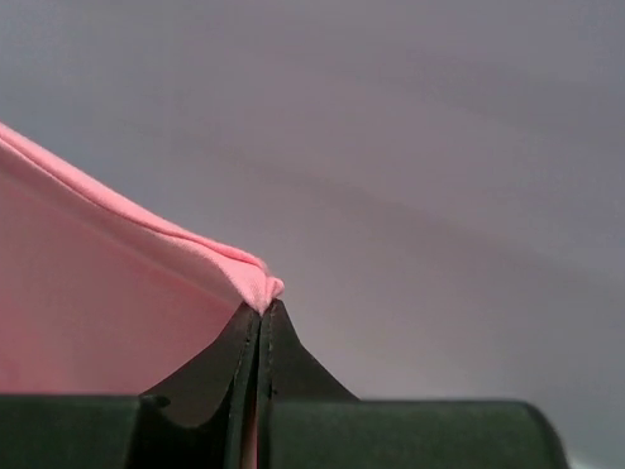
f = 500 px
Find the distance between the spot at (x=297, y=33) and the camera. Reply in plain English. -> It's about 57.3 cm away.
From where the camera sits, does the spot at (x=120, y=76) lie nearer than the spot at (x=532, y=18)? Yes or no? -> No
how far between the spot at (x=532, y=18) and the spot at (x=25, y=197)
Reply in plain English. -> Looks like 47.1 cm.
Tell me the distance from the viewpoint to the spot at (x=49, y=10). Reply in plain English. -> Looks like 69.4 cm.
What's the depth of the spot at (x=523, y=10) in this frame? Reply in plain English. -> 48.4 cm or so.
How far back from the lens is the spot at (x=182, y=317)? Reply in plain English. -> Estimated at 17.7 cm.
